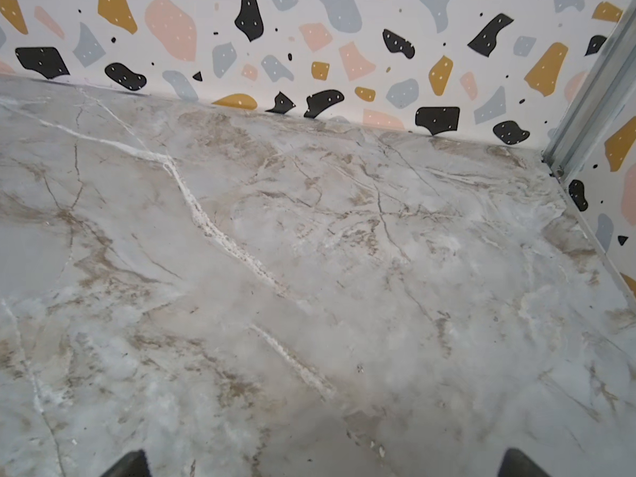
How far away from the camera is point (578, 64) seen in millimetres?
394

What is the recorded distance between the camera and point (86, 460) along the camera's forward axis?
173 millimetres

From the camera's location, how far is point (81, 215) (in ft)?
0.948

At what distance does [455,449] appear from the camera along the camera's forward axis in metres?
0.192

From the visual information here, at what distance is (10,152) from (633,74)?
0.610 meters

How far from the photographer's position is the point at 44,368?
7.97 inches

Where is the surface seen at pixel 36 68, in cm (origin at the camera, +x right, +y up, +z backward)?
(-33.1, 18.4, -44.3)

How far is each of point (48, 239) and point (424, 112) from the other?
0.396 m

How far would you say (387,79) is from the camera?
422 millimetres

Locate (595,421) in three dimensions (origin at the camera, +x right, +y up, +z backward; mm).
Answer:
(172, -106, -211)

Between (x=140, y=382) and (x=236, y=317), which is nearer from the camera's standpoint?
(x=140, y=382)

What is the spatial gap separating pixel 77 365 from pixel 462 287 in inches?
10.40

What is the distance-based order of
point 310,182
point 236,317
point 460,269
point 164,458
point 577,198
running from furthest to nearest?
point 577,198, point 310,182, point 460,269, point 236,317, point 164,458

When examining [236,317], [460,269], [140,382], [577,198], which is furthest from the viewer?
[577,198]

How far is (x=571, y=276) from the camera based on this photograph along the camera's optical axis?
297 mm

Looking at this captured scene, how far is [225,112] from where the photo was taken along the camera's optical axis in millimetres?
421

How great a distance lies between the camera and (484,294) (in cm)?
27.4

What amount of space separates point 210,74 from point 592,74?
16.76 inches

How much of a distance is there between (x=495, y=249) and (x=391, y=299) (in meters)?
0.118

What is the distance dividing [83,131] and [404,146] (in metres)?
0.334

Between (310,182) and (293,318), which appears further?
(310,182)

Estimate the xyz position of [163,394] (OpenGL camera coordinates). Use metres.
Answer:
(-0.087, -0.083, -0.199)
